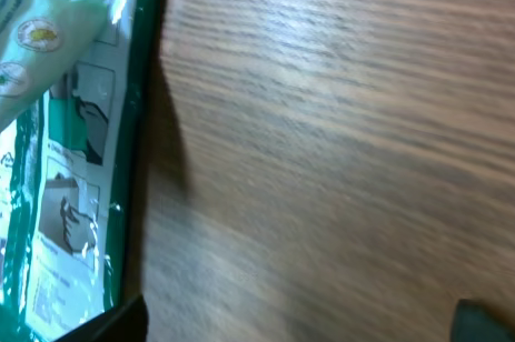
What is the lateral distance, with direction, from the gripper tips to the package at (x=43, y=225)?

Left 124mm

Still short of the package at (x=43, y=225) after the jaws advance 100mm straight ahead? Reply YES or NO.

NO

